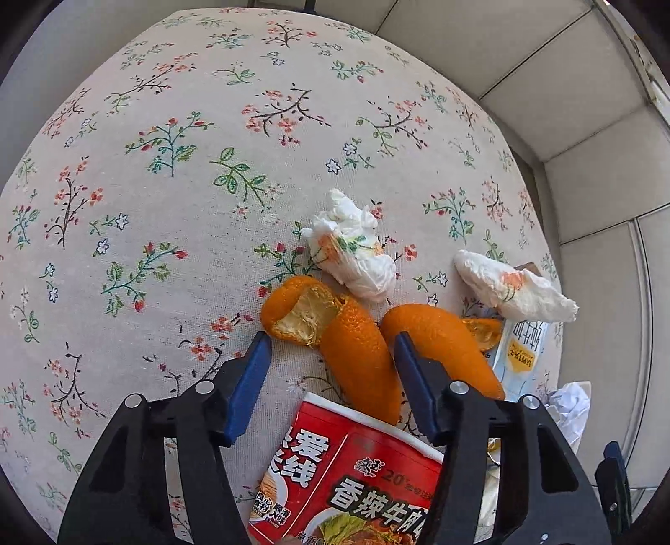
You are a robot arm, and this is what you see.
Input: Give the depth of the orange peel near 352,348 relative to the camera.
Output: 4.5 in from the camera.
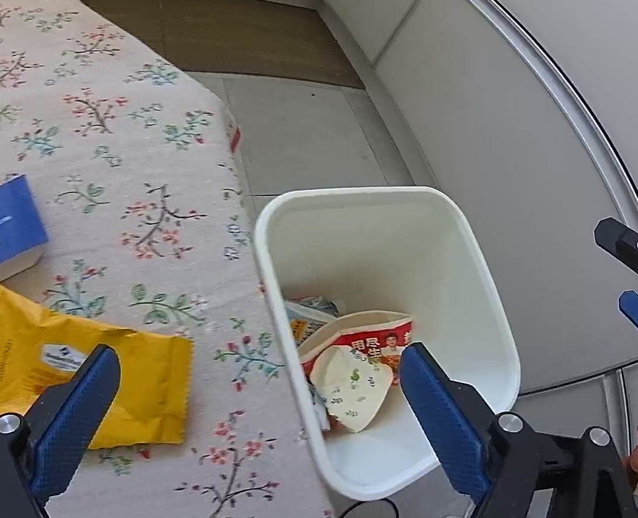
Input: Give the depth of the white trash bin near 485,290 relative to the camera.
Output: 12.8 in from the camera.
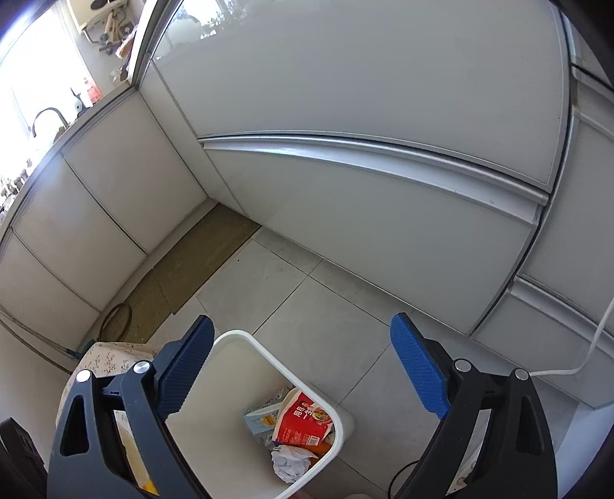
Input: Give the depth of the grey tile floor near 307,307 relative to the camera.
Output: 23.8 in from the camera.
